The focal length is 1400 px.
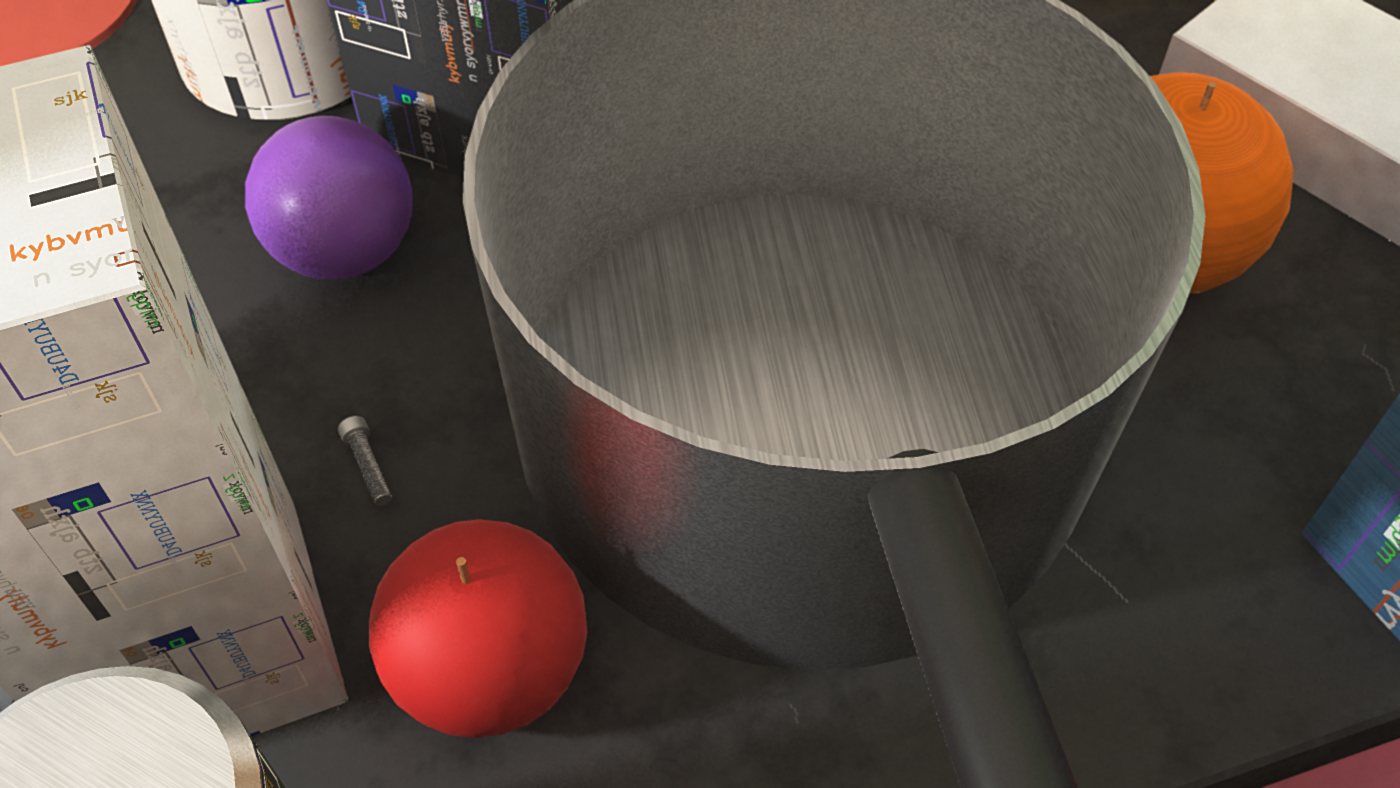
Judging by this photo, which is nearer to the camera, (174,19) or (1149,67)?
(174,19)

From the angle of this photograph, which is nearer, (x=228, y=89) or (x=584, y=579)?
(x=584, y=579)

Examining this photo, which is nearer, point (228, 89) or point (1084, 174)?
point (1084, 174)

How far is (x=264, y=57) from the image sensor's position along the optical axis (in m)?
0.522

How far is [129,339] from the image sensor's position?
267 millimetres

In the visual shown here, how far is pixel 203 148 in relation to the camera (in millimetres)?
545

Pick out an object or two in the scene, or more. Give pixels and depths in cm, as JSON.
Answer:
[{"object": "bolt", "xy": [365, 457], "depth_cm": 45.4}, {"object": "ball", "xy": [328, 197], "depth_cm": 46.4}]

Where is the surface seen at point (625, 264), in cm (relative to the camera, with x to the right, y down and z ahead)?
(-2.7, -4.7, 50.6)

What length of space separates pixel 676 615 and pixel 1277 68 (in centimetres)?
31.3

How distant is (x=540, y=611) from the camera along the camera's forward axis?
0.375 m

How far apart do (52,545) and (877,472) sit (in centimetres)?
18.4

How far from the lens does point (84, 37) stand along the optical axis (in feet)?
1.893

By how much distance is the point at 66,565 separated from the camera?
31.2cm

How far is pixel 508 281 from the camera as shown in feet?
1.424

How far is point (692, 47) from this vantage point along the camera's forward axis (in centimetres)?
46.2

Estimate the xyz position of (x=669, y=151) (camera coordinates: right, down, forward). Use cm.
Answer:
(-1.1, -8.5, 49.3)

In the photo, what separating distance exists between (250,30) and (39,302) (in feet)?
0.932

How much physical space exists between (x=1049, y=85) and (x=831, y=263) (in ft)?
0.342
